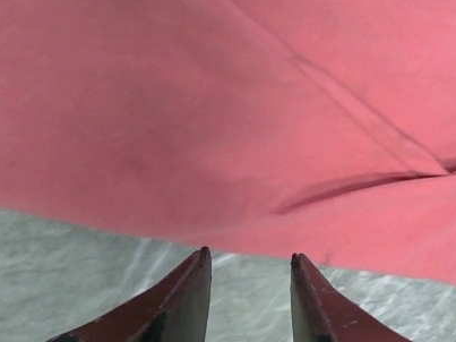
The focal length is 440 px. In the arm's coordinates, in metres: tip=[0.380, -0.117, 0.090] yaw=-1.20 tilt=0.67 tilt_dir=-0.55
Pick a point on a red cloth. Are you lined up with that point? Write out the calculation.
Red cloth: at (318, 95)
Going straight down, the gripper lands at: (167, 178)
Error right in the image ~ 0.083 m
Error up in the image ~ 0.030 m
Image right, in the arm's axes = (cos(yaw), sin(yaw)) = (cos(-1.20), sin(-1.20)) = (0.362, -0.932)
Image up, in the arm's axes = (-sin(yaw), cos(yaw)) = (0.932, 0.362)
Move = error right * image right + error up * image up = 0.083 * (0.362, -0.932) + 0.030 * (0.932, 0.362) = (0.058, -0.066) m
New position = tip + move = (0.380, -0.117) + (0.058, -0.066) = (0.438, -0.183) m
Distance to move = sqrt(0.058**2 + (-0.066)**2) = 0.088 m
Lined up (within 0.02 m)? 0.088 >= 0.02, so no
